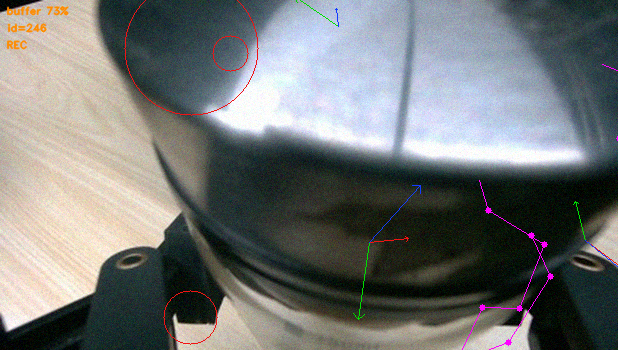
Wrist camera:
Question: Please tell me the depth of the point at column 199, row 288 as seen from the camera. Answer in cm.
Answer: 7.2 centimeters.

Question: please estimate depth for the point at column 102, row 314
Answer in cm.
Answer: 5.0 centimeters.

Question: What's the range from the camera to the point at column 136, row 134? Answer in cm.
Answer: 25.8 centimeters.

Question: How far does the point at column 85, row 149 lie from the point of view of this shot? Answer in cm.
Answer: 24.3 centimeters.

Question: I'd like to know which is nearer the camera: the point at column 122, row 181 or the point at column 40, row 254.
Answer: The point at column 40, row 254.

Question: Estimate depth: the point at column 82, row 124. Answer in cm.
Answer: 26.1 centimeters.

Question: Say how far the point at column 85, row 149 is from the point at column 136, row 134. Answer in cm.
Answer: 3.7 centimeters.

